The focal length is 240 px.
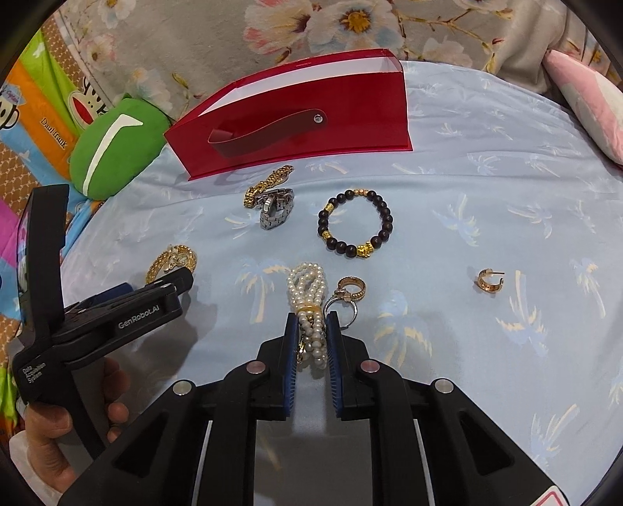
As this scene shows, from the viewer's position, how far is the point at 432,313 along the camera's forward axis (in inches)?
4.87

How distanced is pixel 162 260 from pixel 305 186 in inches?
6.54

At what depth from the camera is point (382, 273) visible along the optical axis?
0.489 feet

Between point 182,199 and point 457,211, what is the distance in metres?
0.33

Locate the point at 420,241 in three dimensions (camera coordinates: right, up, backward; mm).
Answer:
(74, 14, -155)

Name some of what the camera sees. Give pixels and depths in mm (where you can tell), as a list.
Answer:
- blue bedsheet (487,187): 168 mm
- pearl bracelet (308,296)

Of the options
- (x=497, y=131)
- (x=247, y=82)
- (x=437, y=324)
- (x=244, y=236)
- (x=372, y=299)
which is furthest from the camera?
(x=247, y=82)

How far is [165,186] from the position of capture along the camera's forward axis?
0.35 m

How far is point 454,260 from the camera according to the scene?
13.9cm

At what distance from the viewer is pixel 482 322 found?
0.11m

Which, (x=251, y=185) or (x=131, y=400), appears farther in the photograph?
(x=251, y=185)

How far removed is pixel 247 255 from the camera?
19.0 cm

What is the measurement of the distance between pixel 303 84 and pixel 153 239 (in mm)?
247

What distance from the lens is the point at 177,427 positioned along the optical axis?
4.5 centimetres

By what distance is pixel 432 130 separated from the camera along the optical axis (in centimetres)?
25.1

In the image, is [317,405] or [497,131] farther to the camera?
[497,131]

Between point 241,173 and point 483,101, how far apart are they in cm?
44.3

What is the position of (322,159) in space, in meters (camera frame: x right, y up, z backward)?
(0.010, 0.115, -0.256)
